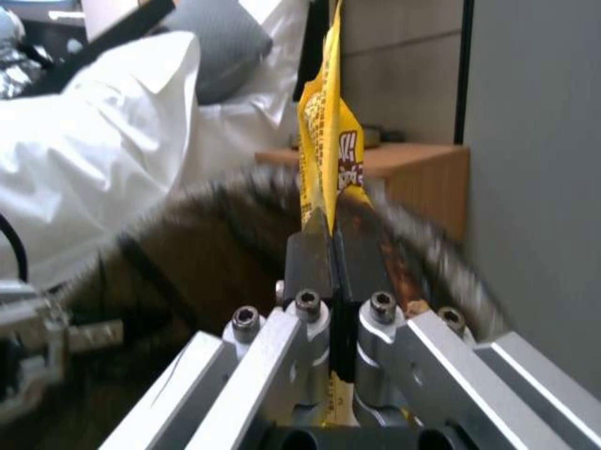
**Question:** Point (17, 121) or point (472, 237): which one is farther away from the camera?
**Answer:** point (472, 237)

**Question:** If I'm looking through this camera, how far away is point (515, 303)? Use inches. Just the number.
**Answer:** 26.1

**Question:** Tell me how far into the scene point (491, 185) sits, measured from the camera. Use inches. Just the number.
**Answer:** 25.9

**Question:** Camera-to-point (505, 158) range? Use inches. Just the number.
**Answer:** 24.8

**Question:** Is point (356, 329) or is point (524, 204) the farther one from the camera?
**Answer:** point (524, 204)

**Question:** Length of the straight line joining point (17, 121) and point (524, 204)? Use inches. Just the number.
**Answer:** 34.6

